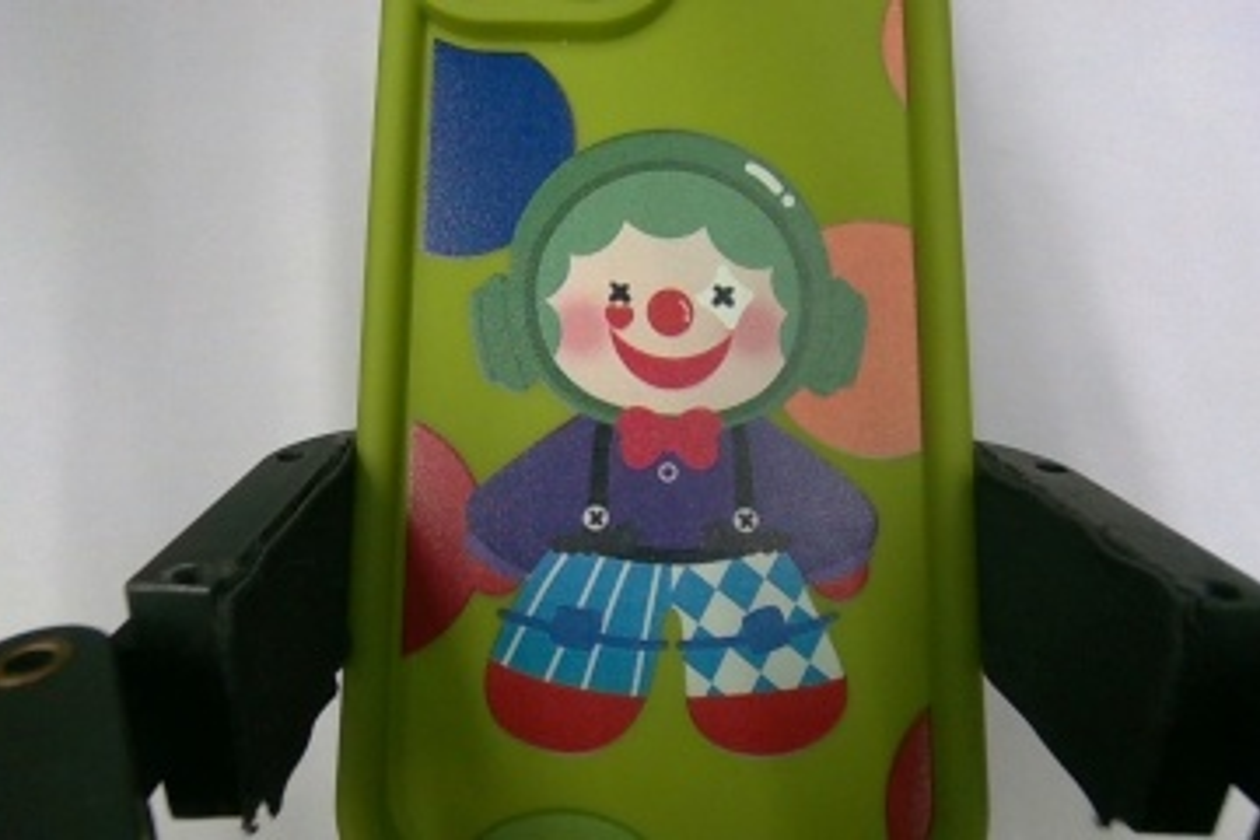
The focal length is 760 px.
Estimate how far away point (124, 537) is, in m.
0.164
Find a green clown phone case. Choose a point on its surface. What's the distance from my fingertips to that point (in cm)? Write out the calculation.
Where the fingertips would meet: pixel (641, 464), depth: about 11.2 cm
Green clown phone case: pixel (666, 656), depth: about 8.1 cm
Forward = object depth - fingertip depth = 8.1 - 11.2 = -3.1 cm
Right of the fingertips: about 0.0 cm
Down from the fingertips: about 1.9 cm
Straight-line distance = sqrt(forward^2 + right^2 + down^2) = sqrt((-3.1)^2 + 0.0^2 + 1.9^2) = 3.6 cm
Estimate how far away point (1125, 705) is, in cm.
6.2
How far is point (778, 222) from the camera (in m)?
0.087
